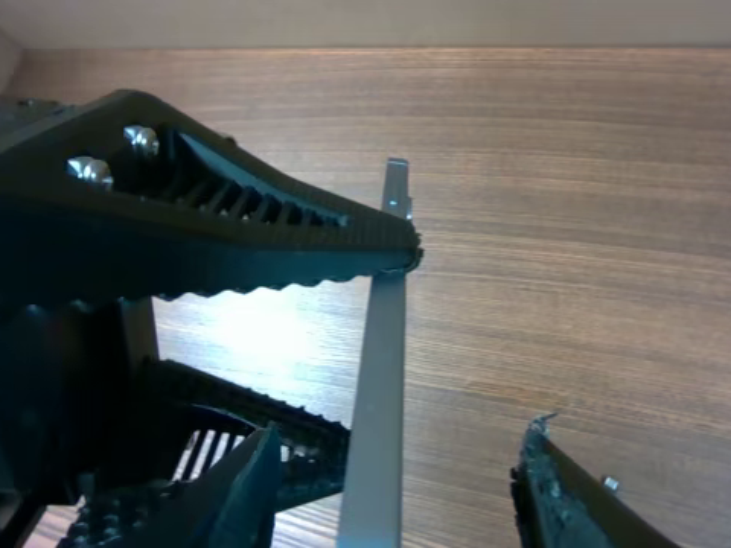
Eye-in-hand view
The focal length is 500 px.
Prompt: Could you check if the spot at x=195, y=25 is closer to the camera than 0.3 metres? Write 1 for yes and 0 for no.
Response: 0

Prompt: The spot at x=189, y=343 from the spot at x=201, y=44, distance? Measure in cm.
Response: 41.5 centimetres

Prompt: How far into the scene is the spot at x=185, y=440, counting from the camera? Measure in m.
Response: 0.153 metres

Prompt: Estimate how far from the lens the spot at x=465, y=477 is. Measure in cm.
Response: 41.0 centimetres

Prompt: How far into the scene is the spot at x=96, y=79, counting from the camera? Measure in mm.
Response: 724 millimetres

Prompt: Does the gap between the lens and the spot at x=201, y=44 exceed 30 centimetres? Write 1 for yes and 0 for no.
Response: 1

